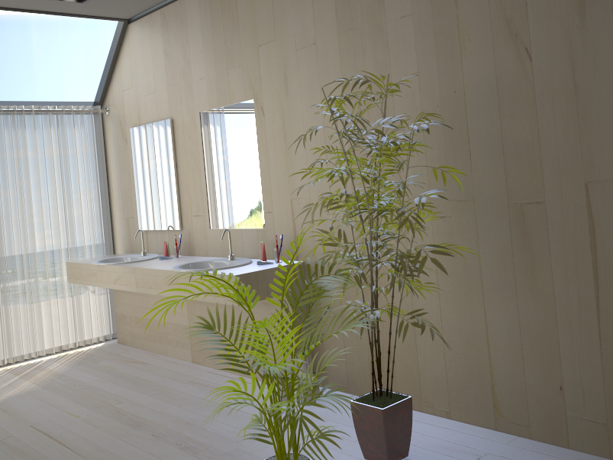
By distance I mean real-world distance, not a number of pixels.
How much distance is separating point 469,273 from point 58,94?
45.5 ft

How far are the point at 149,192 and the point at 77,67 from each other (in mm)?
11093

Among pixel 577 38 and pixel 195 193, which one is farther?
pixel 195 193

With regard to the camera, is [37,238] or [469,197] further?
[37,238]

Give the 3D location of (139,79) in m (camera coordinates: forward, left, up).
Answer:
(5.52, 1.39, 1.25)

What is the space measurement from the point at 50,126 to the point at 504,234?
13.3 ft

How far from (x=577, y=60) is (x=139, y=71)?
12.3 ft

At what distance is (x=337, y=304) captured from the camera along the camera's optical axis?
408cm

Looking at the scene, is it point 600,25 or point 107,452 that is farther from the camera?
point 107,452

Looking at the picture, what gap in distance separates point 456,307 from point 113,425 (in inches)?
79.7

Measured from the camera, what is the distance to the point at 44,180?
563 cm

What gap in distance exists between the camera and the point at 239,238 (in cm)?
473

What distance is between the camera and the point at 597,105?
277 centimetres

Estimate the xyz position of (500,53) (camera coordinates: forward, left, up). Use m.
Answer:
(3.06, -0.89, 0.81)

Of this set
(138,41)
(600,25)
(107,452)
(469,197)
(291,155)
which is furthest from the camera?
(138,41)

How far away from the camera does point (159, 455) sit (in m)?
3.43

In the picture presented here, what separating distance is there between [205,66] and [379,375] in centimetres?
269

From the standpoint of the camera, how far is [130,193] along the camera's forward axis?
19.1ft

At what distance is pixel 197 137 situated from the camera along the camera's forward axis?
16.3 feet

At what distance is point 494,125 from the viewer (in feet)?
10.3

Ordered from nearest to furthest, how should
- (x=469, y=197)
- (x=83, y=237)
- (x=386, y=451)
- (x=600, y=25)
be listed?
(x=600, y=25), (x=386, y=451), (x=469, y=197), (x=83, y=237)

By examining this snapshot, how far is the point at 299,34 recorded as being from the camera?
4034 millimetres

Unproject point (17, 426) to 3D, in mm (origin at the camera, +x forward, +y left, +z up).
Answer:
(4037, 1689, -1142)
